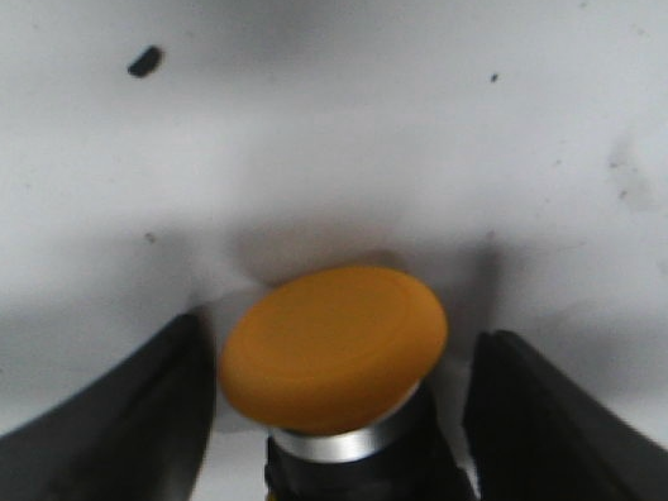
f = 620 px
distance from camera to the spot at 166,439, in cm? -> It's roughly 9.7 centimeters from the lens.
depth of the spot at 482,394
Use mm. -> About 116 millimeters.
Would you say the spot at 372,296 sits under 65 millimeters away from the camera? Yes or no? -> No
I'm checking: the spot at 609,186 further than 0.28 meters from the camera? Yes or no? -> No
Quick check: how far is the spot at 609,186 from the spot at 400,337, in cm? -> I'd say 5.5 centimeters.
